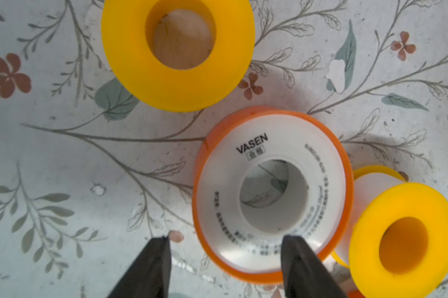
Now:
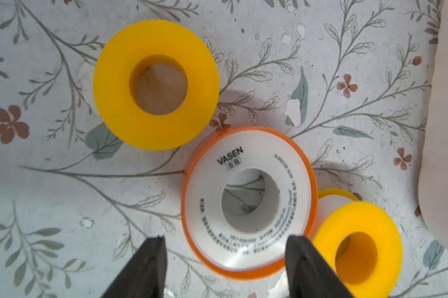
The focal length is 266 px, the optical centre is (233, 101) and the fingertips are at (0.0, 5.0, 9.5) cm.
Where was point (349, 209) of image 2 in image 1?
[399, 191]
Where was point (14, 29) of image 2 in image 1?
out of view
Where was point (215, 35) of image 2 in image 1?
out of view
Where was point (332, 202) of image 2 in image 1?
[377, 181]
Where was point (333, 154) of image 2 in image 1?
[379, 126]
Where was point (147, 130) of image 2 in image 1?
[166, 87]
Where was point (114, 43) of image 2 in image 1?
out of view
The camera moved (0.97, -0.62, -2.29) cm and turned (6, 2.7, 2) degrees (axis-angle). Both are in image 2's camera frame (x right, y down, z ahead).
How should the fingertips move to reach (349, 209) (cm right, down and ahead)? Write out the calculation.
Same point in image 1: (399, 191)
Lens distortion: small
With the camera's turn undone = (399, 191) rotated by (-6, -2.7, -2) degrees = (392, 214)
Parallax in x = 392 - 349 = 43 px
Pixels from centre = 392 - 233 = 159 px
Depth = (focal length * move right - pixels from centre * move ahead) / parallax = (266 * 0.97 - 159 * (-2.29)) / 43 = (258.02 - (-364.11)) / 43 = 622.13 / 43 = 14.5 cm
Right of the camera ~ 6.4 cm
Down from the camera ~ 5.6 cm
From the fingertips = (right, down, depth) - fingertips = (6.4, 5.6, 14.5) - (0.0, 5.0, 9.5) = (6.4, 0.6, 5.0) cm
Would closing now pinch that exact spot? no
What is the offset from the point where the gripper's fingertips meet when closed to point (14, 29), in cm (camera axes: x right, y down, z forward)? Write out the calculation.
Same point in image 1: out of view, so can't triangulate
Estimated depth ~ 13.5 cm
Right of the camera ~ -11.1 cm
Down from the camera ~ -3.4 cm
From the fingertips = (right, down, depth) - fingertips = (-11.1, -3.4, 13.5) - (0.0, 5.0, 9.5) = (-11.1, -8.4, 4.0) cm
Would closing now pinch that exact spot? no
